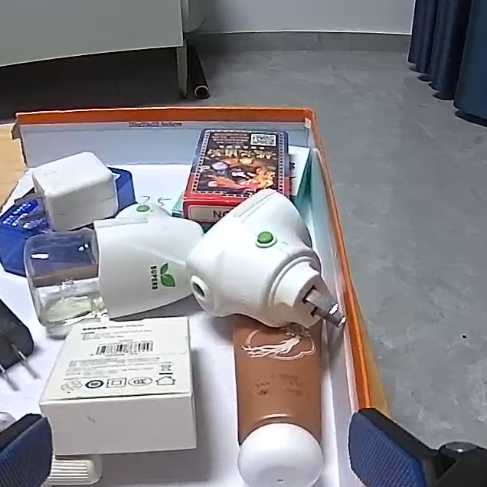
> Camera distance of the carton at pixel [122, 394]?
approximately 0.210 meters
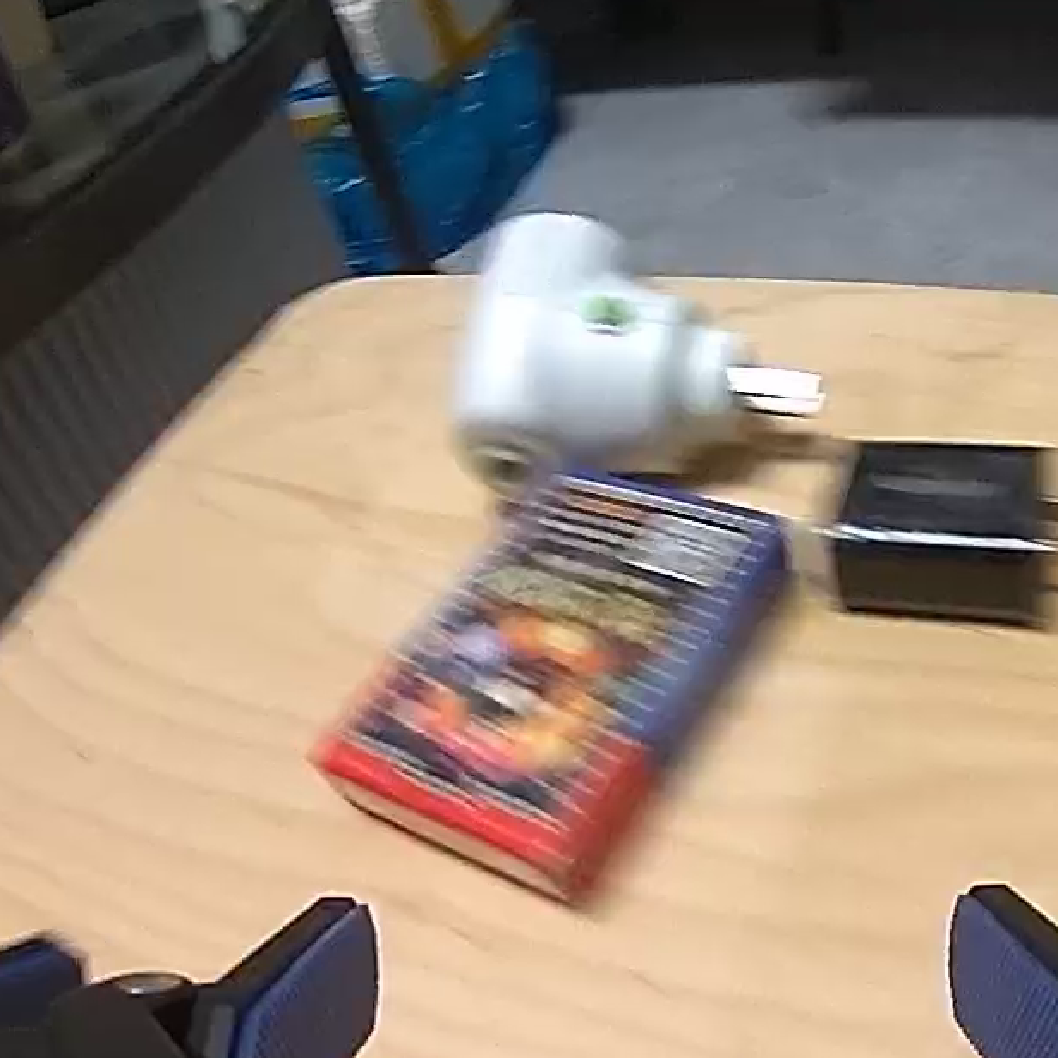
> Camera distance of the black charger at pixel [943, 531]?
approximately 0.244 meters
